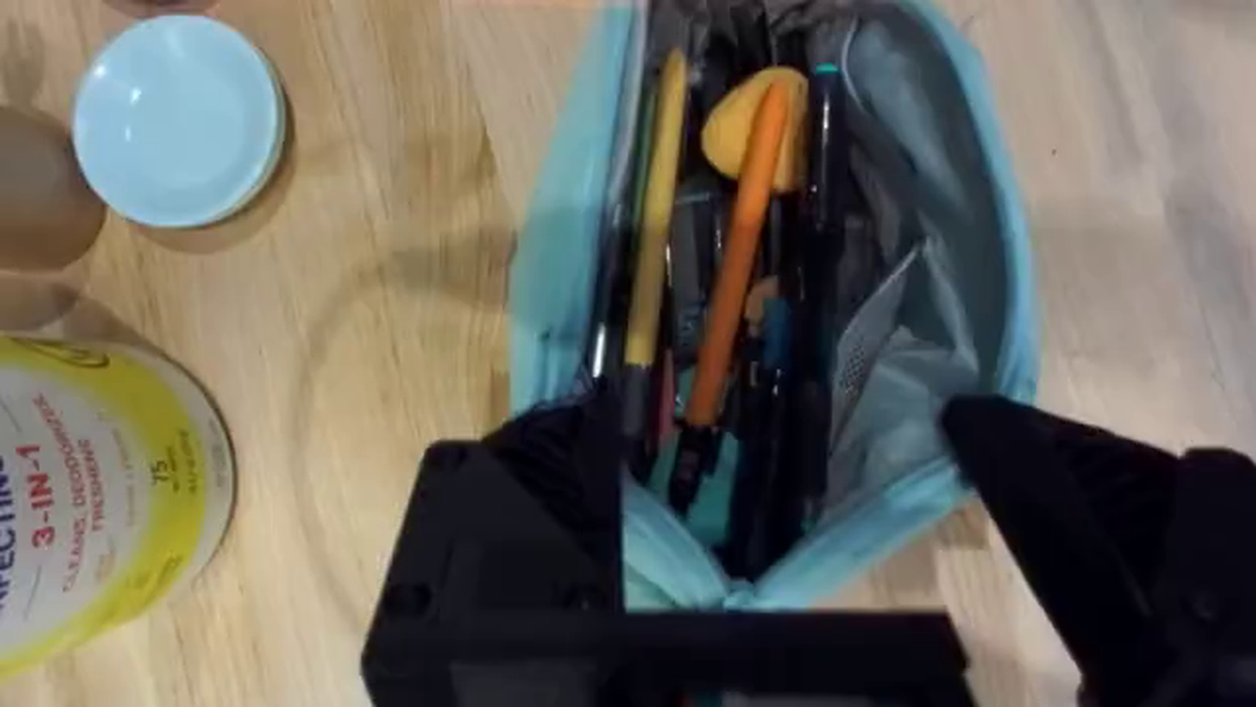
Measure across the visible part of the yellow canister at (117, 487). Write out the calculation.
Physical size ≈ 9.6 cm
Endpoints: (117, 344), (117, 625)
Apparent size = 625 − 344 = 281 px
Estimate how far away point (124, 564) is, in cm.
22.1
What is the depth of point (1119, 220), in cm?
25.7
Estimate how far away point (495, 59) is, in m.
0.271
